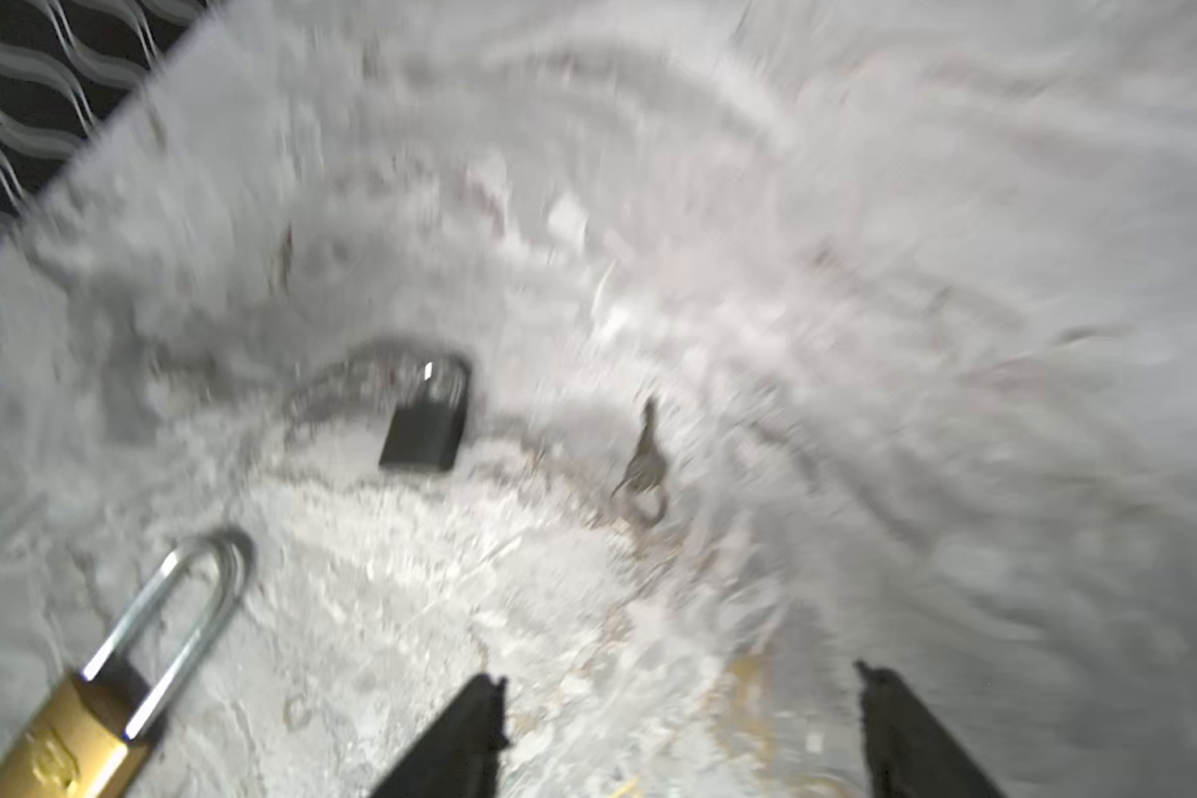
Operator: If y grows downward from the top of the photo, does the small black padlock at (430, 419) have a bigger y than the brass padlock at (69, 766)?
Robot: no
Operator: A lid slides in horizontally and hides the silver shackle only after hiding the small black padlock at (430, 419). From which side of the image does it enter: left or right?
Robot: right
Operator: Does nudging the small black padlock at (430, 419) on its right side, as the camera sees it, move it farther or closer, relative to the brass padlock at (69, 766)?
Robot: closer
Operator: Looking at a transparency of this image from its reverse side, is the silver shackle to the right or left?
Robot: right
